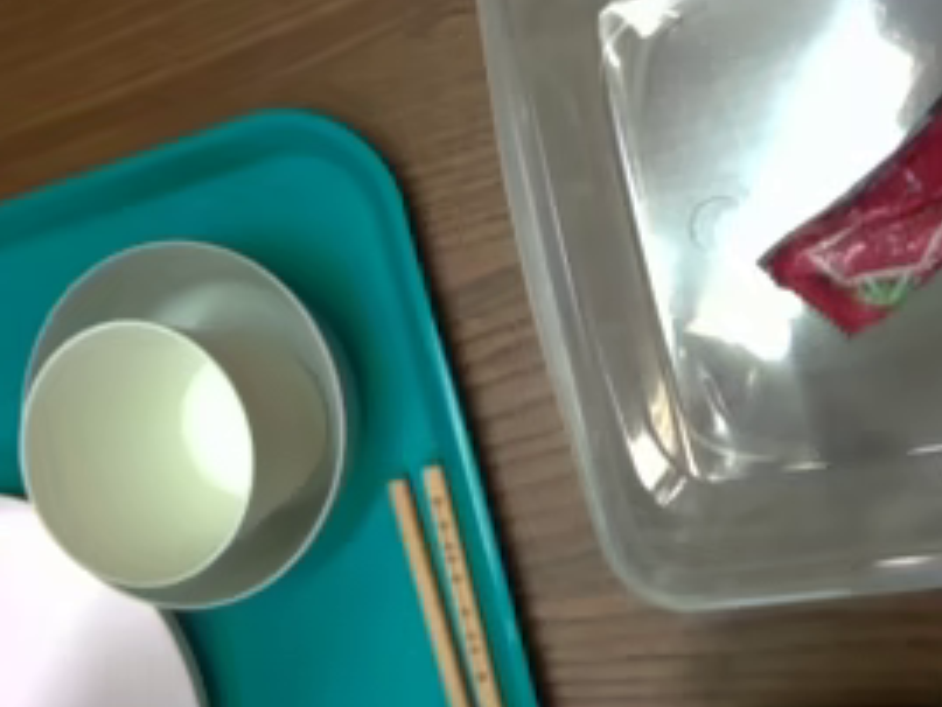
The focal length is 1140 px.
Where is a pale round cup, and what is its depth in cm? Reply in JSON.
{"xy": [173, 418], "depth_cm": 32.6}
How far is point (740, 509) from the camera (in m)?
0.354
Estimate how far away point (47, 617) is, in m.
0.430
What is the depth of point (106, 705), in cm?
42.1
